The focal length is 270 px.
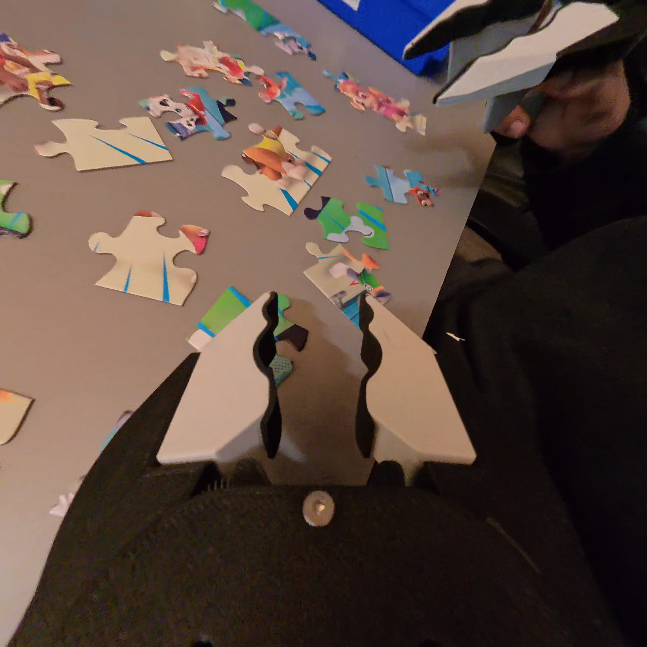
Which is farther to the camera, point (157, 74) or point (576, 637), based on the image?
point (157, 74)

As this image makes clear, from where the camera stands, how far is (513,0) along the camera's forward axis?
0.568ft

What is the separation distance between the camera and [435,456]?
0.207 ft

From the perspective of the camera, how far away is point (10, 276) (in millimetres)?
138

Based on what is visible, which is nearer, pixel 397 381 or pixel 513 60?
pixel 397 381

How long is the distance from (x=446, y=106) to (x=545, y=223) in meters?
0.205

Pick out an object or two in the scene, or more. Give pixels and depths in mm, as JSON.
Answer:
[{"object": "table", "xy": [70, 343], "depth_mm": 135}]

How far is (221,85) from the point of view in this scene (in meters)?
0.243

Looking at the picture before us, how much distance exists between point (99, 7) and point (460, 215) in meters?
0.371

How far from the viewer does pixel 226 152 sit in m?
0.215

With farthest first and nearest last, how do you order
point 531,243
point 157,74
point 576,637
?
point 531,243 > point 157,74 > point 576,637

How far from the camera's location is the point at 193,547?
0.148 feet

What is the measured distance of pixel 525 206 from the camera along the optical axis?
660mm

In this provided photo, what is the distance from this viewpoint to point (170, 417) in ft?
0.233

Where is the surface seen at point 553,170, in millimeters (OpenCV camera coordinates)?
(225, -150, 265)

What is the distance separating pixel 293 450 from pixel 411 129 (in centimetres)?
36.0

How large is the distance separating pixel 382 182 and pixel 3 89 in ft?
0.913

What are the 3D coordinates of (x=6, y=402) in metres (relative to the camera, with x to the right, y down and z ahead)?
(-0.139, 0.034, 0.119)
